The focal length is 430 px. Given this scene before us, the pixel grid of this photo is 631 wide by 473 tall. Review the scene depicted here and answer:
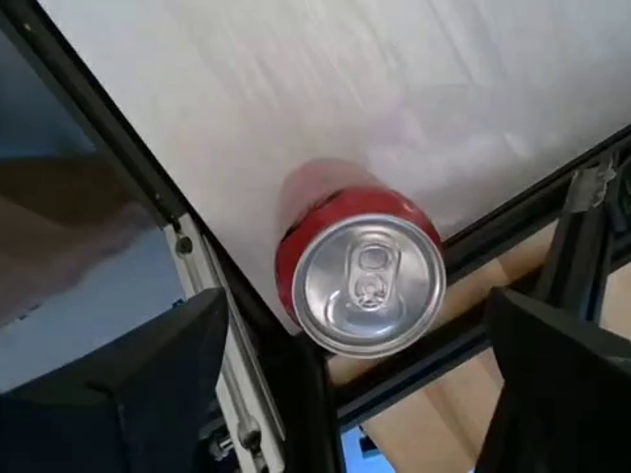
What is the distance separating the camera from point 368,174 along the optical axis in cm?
26.1

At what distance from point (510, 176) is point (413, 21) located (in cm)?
11.2

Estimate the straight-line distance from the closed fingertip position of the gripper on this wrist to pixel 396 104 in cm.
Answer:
17.5

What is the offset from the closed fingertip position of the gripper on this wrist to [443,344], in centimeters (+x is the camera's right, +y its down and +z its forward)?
(7.4, 5.4, 17.7)

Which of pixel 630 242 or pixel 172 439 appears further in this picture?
pixel 630 242

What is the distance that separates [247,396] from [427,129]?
18.3 centimetres

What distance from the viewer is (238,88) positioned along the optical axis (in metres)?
0.24

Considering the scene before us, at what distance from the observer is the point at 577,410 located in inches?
3.01

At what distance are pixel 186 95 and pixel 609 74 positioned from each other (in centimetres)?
25.3

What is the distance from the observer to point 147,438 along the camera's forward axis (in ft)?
0.21

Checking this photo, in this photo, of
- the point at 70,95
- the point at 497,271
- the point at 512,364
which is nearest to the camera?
the point at 512,364

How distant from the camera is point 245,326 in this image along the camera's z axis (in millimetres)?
260

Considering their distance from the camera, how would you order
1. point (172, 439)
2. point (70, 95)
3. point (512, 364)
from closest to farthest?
1. point (172, 439)
2. point (512, 364)
3. point (70, 95)

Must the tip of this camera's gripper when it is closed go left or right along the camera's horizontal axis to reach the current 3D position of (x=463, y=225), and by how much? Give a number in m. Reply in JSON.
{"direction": "right", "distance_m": 0.084}

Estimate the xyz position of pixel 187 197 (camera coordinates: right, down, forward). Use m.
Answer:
(-0.077, -0.023, 0.259)

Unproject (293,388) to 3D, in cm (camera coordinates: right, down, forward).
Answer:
(-1.3, 9.0, 25.3)

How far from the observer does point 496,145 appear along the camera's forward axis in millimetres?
261

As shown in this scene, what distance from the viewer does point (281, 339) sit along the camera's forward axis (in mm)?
287

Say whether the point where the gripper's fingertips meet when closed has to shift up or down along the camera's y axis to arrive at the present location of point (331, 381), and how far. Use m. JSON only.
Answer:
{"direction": "down", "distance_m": 0.074}

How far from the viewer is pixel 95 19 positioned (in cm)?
22.9

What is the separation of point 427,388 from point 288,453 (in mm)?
124

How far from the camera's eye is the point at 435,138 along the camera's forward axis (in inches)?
10.16

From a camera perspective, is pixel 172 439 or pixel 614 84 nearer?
pixel 172 439

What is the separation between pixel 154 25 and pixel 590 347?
0.25 metres

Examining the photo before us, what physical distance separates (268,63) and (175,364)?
0.675 ft

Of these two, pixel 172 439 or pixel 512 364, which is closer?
pixel 172 439

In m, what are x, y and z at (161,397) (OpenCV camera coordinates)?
(-0.025, 0.026, 0.069)
